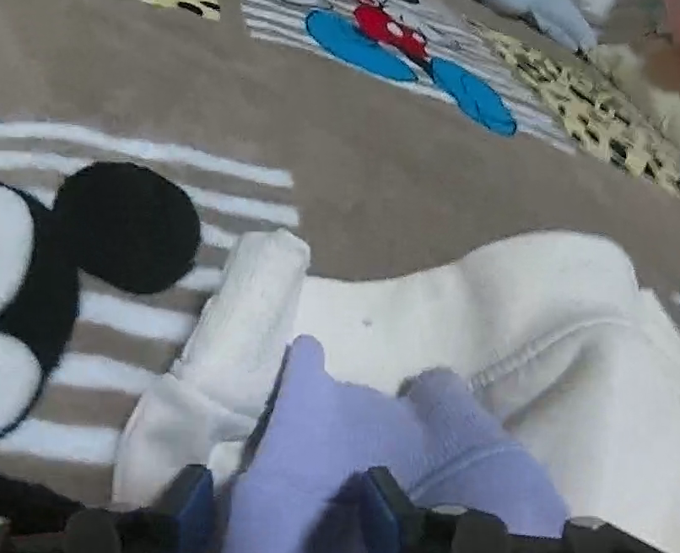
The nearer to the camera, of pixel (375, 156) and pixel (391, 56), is pixel (375, 156).
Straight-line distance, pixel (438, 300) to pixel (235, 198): 0.10 m.
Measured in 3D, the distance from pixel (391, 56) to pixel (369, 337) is 0.33 m.
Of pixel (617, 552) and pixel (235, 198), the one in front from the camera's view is pixel (617, 552).
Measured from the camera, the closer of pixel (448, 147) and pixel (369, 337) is pixel (369, 337).
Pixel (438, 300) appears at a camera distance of 0.21 m.
